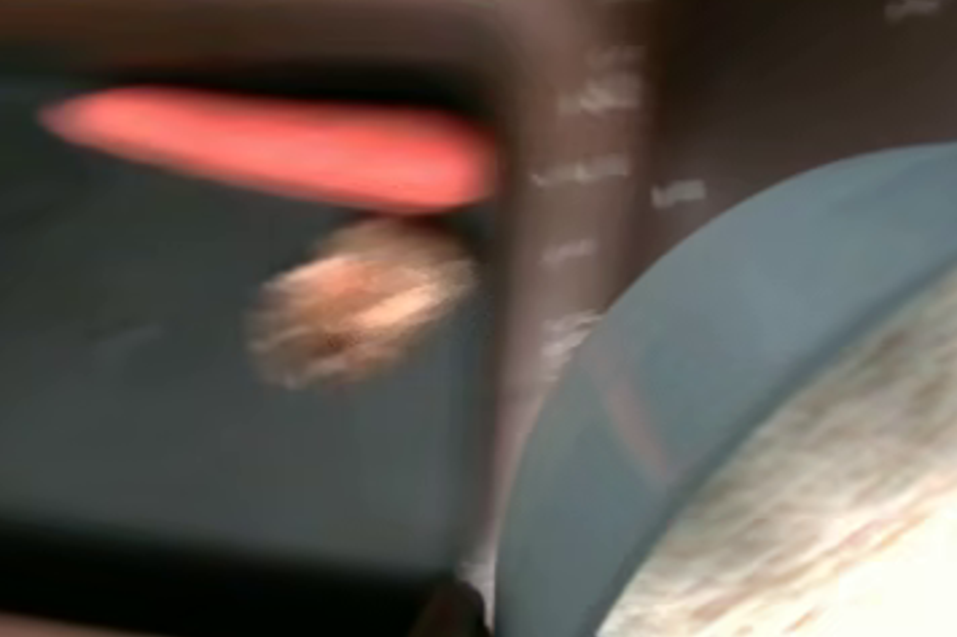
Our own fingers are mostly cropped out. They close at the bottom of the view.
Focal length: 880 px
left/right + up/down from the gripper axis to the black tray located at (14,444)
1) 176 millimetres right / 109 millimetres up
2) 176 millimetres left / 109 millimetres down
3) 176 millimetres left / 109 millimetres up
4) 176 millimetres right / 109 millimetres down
2
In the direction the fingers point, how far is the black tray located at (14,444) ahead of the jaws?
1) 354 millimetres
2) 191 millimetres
2
